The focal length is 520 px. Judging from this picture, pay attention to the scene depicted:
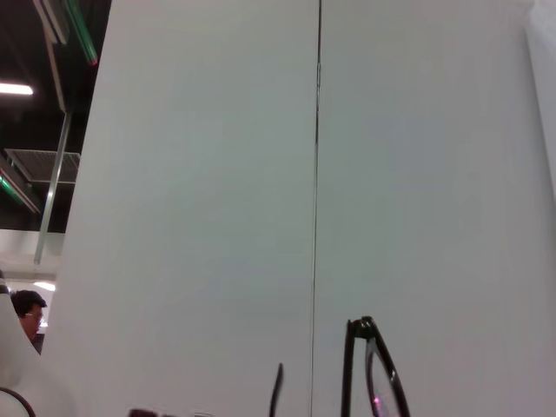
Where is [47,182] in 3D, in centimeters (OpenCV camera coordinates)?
(-179.0, -21.4, 401.7)

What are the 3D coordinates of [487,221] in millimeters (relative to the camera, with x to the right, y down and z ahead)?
(308, 16, 799)

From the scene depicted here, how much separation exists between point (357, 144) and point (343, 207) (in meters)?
0.112

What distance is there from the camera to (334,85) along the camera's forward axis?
2.940ft

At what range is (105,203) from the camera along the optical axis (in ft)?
2.735

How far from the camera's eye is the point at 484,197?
81.2cm

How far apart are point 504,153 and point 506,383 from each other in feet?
1.145

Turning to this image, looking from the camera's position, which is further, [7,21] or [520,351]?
[7,21]

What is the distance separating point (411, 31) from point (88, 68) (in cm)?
296.0

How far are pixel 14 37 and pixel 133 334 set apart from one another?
3.068 metres

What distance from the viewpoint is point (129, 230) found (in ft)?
2.676

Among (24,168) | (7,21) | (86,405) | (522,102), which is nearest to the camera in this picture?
(86,405)

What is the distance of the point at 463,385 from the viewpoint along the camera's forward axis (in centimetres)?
71.9

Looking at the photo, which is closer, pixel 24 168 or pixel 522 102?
pixel 522 102

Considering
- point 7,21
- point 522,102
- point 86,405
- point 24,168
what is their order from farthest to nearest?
1. point 24,168
2. point 7,21
3. point 522,102
4. point 86,405

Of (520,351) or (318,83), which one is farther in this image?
(318,83)

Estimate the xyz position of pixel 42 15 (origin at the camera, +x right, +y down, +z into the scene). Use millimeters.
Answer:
(-1367, -1104, 3003)

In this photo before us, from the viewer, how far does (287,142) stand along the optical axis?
861mm

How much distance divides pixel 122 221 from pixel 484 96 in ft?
2.034

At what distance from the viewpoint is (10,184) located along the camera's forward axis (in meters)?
3.744

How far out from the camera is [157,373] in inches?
29.03

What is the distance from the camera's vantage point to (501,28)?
0.924m

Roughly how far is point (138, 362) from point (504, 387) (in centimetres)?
50.2
